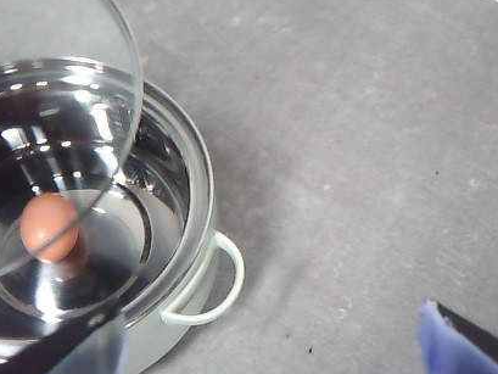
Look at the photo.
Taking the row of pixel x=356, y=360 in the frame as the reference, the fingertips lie above it.
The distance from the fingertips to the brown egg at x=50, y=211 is 13.2 in.
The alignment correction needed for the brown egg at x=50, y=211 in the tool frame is 6.7 in left and 3.3 in down.
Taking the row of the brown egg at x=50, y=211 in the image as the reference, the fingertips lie below it.
